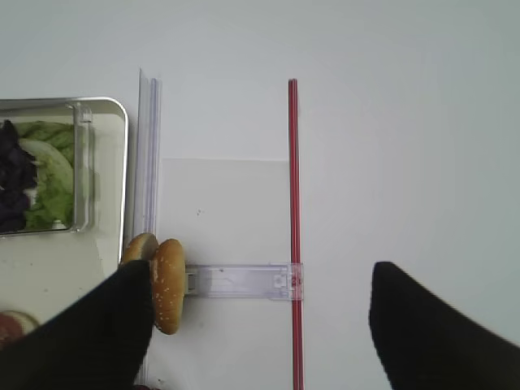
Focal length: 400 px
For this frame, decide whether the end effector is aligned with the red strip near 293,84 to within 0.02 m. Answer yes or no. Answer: no
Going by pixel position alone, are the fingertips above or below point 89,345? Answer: The fingertips appear above point 89,345 in the camera image.
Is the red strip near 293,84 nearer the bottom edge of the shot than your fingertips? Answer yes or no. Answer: No.
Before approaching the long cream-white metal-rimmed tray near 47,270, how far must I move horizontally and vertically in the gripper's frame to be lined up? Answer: Aligning the claw with the long cream-white metal-rimmed tray near 47,270 in the end effector's frame takes 0.234 m to the left and 0.178 m down.
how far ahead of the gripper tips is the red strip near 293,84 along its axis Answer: Along the tool axis, the red strip near 293,84 sits beyond the tool tip by 0.375 m.
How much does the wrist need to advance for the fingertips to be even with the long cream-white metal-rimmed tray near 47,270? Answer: The approach-axis offset between the TCP and the long cream-white metal-rimmed tray near 47,270 is 0.277 m.
